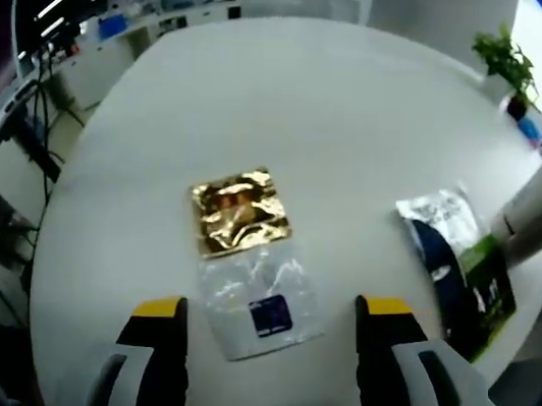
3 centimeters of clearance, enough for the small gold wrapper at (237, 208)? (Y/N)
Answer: N.
